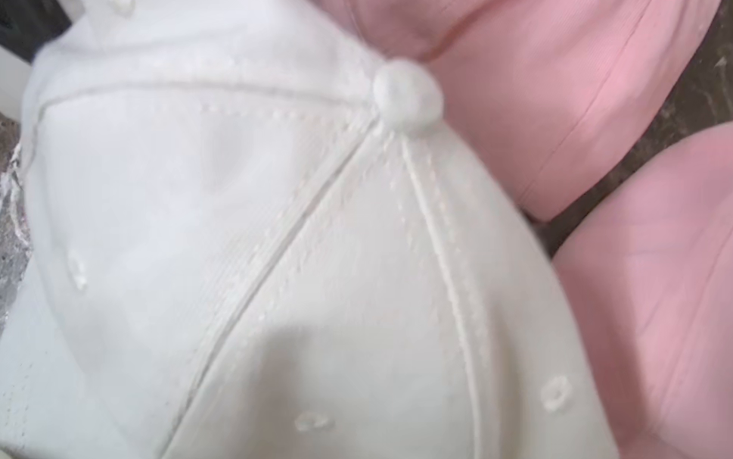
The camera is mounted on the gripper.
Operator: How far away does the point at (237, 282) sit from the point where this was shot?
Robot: around 0.093m
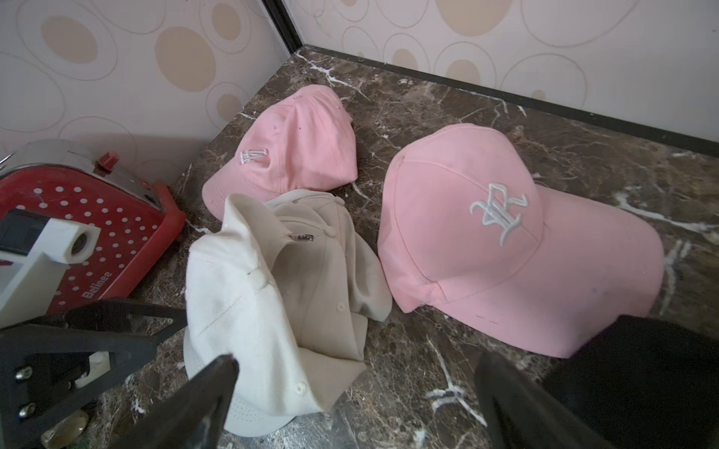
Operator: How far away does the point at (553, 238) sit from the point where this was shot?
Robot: around 0.218m
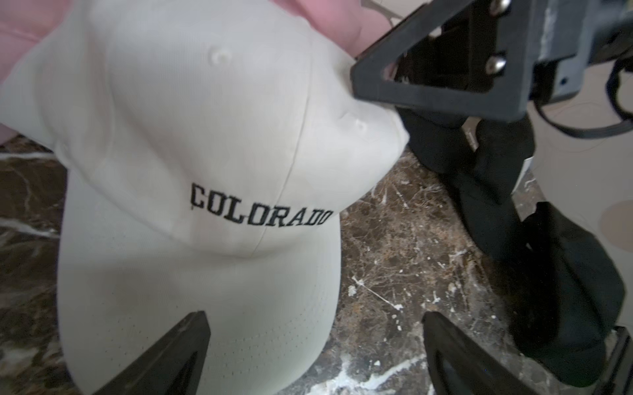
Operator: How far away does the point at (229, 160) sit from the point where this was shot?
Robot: around 0.105m
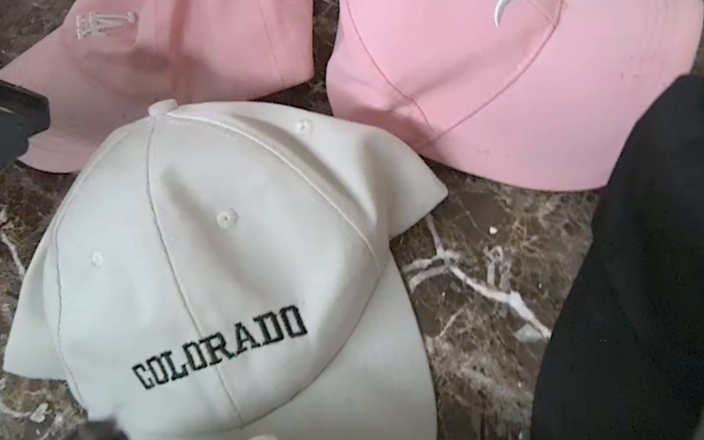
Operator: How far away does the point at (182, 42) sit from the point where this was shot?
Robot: around 0.397m
